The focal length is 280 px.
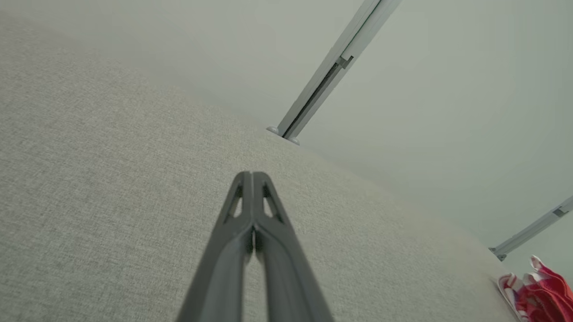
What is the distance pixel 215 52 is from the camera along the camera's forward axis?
0.684 metres

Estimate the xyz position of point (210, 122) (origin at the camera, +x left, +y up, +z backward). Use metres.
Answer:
(0.101, 0.050, -0.362)

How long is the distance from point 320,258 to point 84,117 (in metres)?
0.257

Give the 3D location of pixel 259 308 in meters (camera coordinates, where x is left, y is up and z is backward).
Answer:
(0.020, -0.105, -0.198)

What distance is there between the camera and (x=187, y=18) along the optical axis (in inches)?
24.94

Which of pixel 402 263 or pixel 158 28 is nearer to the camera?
pixel 402 263

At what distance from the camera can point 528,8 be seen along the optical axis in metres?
0.707

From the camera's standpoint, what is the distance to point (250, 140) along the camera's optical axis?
38.7cm

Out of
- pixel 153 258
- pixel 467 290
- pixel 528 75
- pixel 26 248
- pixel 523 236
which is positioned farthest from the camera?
pixel 523 236

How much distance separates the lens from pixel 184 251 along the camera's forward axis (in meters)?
0.196

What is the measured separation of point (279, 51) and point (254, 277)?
2.002 feet

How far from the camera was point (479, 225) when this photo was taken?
1143 mm

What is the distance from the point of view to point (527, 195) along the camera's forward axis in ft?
3.517

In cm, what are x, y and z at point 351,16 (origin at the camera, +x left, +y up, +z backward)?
(-15.2, 34.2, -67.9)

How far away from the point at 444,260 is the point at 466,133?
58.5cm

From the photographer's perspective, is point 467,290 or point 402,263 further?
point 467,290

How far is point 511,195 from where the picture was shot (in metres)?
1.065

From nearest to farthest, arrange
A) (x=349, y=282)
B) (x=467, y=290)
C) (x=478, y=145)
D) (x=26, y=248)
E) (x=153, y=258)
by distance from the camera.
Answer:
(x=26, y=248) < (x=153, y=258) < (x=349, y=282) < (x=467, y=290) < (x=478, y=145)

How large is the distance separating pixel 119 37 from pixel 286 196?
616mm

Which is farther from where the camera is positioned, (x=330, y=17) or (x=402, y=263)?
(x=330, y=17)

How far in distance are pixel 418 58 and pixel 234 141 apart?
2.015 ft

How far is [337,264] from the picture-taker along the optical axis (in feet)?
0.929

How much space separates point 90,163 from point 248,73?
1.874 feet
